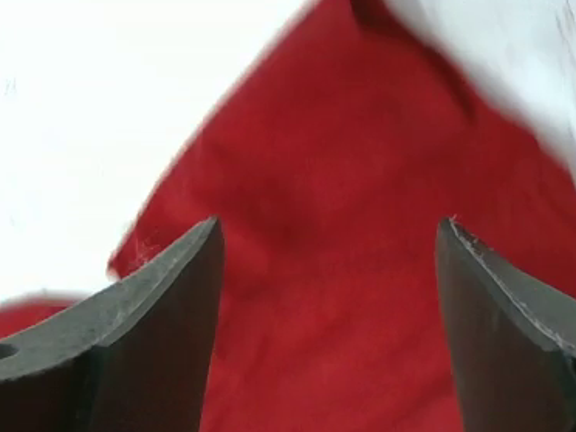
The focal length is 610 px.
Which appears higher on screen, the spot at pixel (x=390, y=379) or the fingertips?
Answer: The fingertips
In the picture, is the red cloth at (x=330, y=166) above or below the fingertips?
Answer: Above
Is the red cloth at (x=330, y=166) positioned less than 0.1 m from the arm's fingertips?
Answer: Yes
